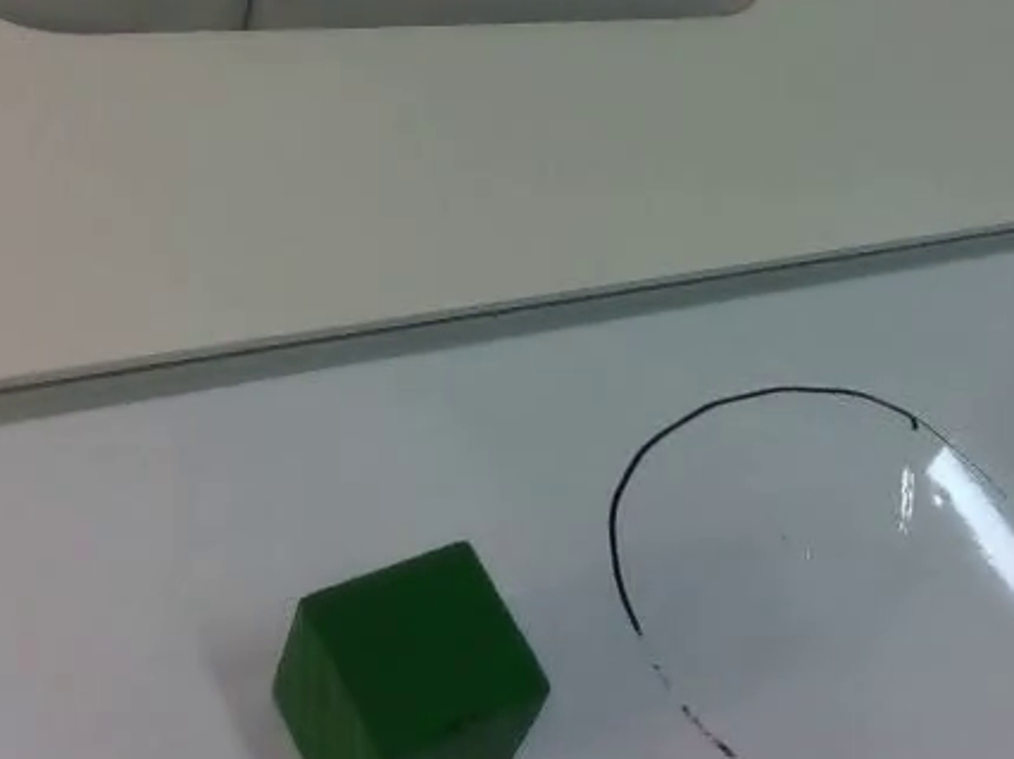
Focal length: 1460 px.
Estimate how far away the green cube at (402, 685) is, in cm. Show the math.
Physical span ≈ 6.7 cm
Opposite edges: (294, 735), (519, 632)
Span in the image = √((519 - 294)² + (735 - 632)²) = 247 px
Distance = focal length · physical span / span in the image = 1460 · 6.7 / 247 = 39.6 cm
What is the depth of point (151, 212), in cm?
52.3
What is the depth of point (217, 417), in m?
0.471
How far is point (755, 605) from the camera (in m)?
0.491
